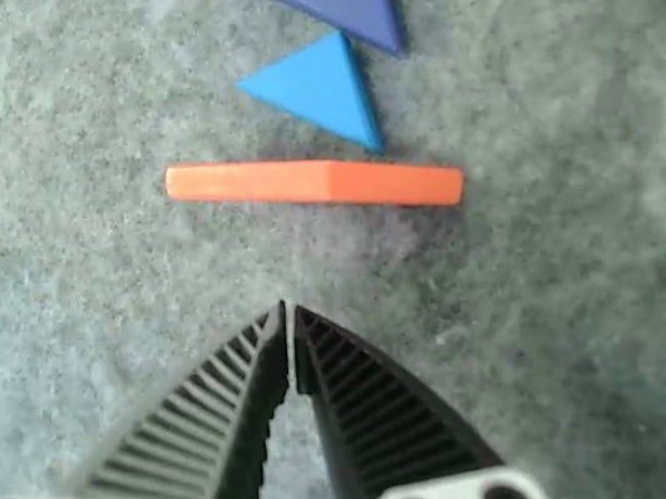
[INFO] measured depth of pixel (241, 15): 18.7 cm
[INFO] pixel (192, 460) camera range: 8.7 cm
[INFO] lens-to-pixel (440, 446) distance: 8.9 cm
